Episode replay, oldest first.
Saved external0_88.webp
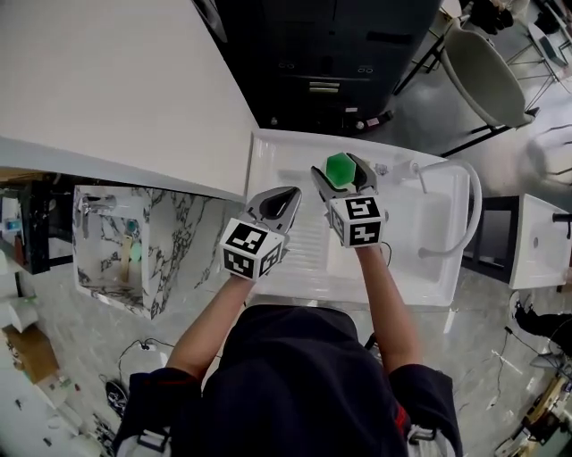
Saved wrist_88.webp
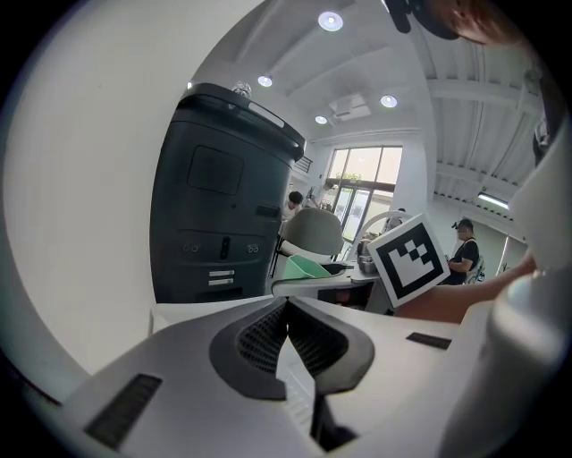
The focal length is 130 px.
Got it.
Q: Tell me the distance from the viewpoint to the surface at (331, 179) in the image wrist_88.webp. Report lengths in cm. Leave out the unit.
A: 604.5
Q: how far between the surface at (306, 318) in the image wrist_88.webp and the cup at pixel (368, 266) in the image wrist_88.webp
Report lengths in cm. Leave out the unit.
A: 8.9
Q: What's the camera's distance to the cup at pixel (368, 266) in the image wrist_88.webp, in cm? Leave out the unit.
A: 12.5
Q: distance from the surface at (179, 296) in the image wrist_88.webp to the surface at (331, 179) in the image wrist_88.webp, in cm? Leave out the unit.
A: 676.8
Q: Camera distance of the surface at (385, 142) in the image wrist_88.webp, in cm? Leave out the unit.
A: 383.3
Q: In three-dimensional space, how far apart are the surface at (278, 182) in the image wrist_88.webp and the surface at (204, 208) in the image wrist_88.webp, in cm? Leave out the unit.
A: 28.6
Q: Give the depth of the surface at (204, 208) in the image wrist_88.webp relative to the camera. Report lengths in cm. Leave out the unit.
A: 37.0
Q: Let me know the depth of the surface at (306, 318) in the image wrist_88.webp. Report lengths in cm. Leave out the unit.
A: 7.6
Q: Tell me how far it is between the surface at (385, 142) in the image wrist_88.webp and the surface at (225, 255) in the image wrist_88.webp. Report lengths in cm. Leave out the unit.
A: 620.8
